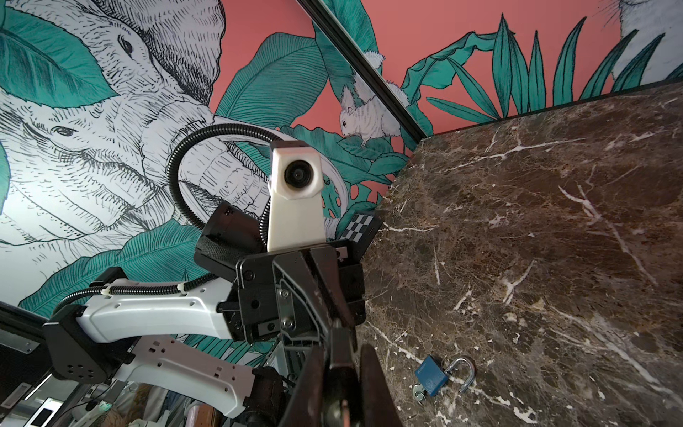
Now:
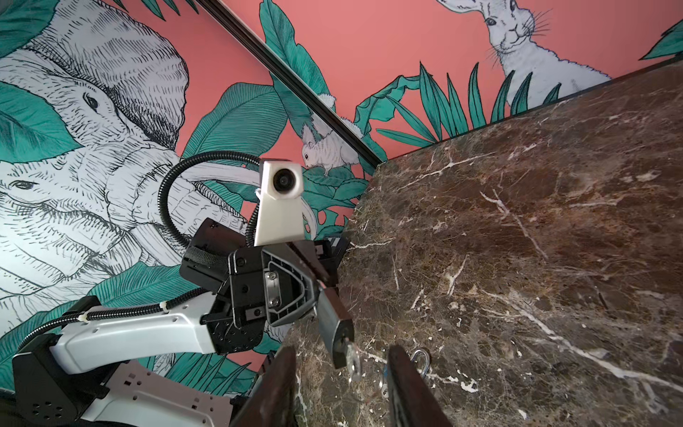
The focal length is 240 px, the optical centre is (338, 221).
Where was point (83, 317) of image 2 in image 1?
moved
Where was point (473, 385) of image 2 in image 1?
[530, 415]
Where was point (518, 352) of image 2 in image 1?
[599, 393]
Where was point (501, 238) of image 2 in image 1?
[585, 248]
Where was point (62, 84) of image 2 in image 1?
[97, 24]
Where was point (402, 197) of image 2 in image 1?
[450, 180]
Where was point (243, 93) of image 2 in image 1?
[282, 45]
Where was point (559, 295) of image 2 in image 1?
[671, 336]
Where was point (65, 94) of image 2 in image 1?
[100, 36]
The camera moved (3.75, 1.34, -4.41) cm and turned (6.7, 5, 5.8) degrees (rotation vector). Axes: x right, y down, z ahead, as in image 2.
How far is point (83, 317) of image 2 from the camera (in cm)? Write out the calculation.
Match in image 1: it moved, so can't triangulate
Depth by eye ≈ 31.1 cm
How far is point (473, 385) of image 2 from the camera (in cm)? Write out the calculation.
Match in image 1: (530, 415)
Lens distortion: small, but non-square pixels can throw off triangulation
Depth by eye ≈ 29.1 cm
